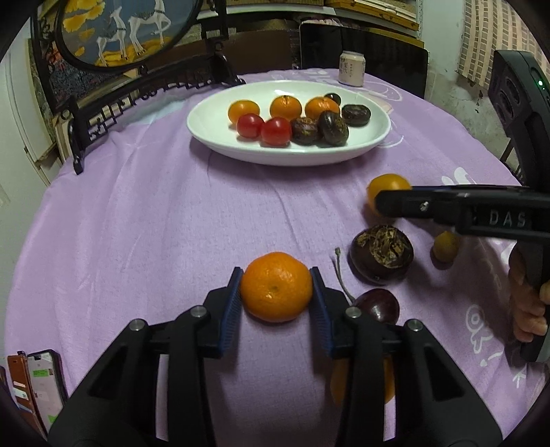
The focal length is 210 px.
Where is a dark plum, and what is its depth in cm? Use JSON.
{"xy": [378, 305], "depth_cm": 9.2}
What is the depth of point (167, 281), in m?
0.13
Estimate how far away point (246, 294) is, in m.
0.10
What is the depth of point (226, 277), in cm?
13.0
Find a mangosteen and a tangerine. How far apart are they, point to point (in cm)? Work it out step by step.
Mangosteen: pixel (382, 254), depth ≈ 11.3 cm
Tangerine: pixel (275, 287), depth ≈ 9.9 cm
Gap across the image ≈ 6.4 cm
Depth gap = 11.3 − 9.9 = 1.4 cm
Total distance = √(gap across the image² + depth gap²) = √(6.4² + 1.4²) = 6.6 cm
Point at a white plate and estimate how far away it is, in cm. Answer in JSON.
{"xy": [213, 124], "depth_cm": 24.9}
